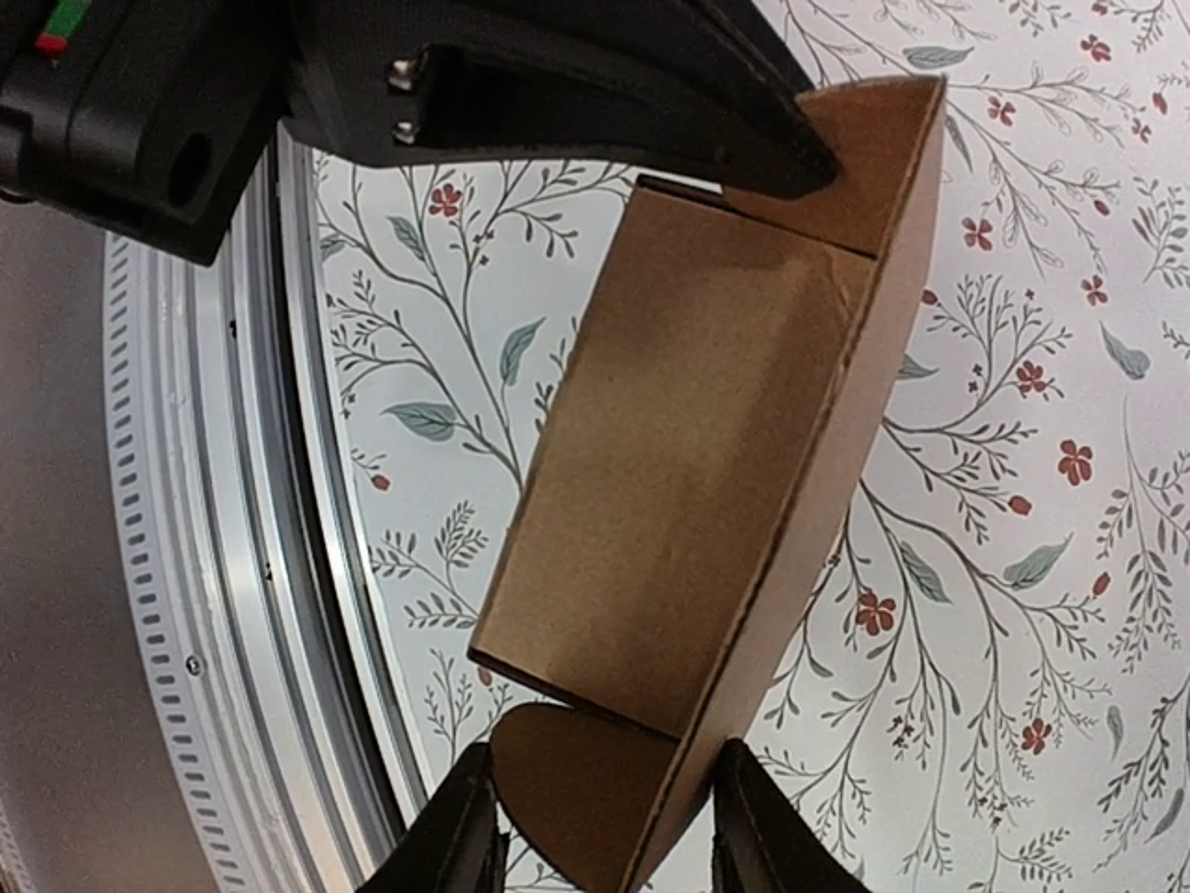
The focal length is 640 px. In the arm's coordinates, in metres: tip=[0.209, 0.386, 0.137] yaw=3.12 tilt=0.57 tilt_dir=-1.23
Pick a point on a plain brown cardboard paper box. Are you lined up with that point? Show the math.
Plain brown cardboard paper box: pixel (713, 426)
Where the gripper would land: (606, 769)
Offset right in the image ~ 0.017 m
Offset up in the image ~ 0.057 m
Image right, in the arm's axes = (cos(yaw), sin(yaw)) = (cos(3.12), sin(3.12)) = (-1.000, 0.022)
Image up, in the arm's axes = (-sin(yaw), cos(yaw)) = (-0.022, -1.000)
Move = offset right * image right + offset up * image up = 0.017 * (-1.000, 0.022) + 0.057 * (-0.022, -1.000) = (-0.018, -0.057) m
Target = tip + move = (0.209, 0.386) + (-0.018, -0.057) = (0.191, 0.329) m
Length of the move = sqrt((-0.018)**2 + (-0.057)**2) = 0.060 m
Lined up (within 0.02 m)? 0.060 >= 0.02, so no
